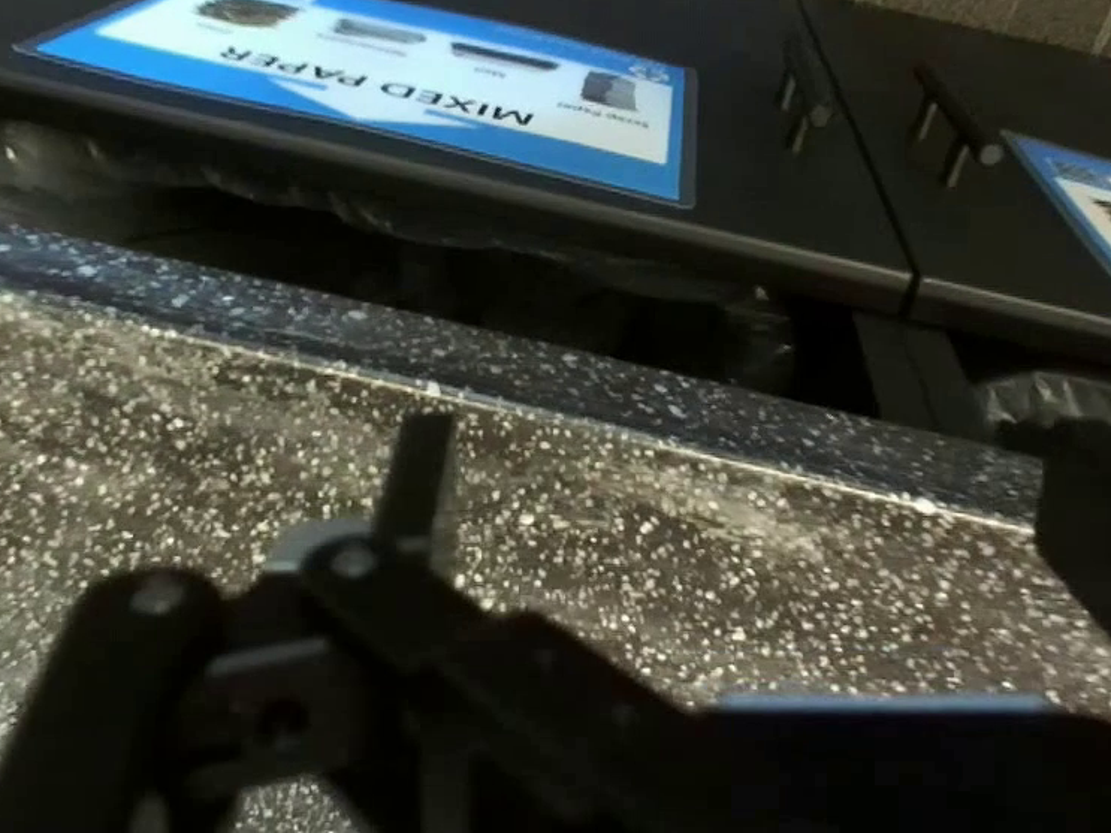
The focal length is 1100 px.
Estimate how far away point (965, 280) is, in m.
0.432
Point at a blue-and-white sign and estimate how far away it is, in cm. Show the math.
Pixel: (497, 90)
Endpoints: (123, 7), (689, 135)
Size in pixels = √((689 − 123)² + (135 − 7)²) = 580 px
Real size ≈ 28.2 cm
Depth = focal length × real size ÷ size in pixels = 1100 × 28.2 ÷ 580 = 53.5 cm
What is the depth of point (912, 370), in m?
0.396
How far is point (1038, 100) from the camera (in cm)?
76.2
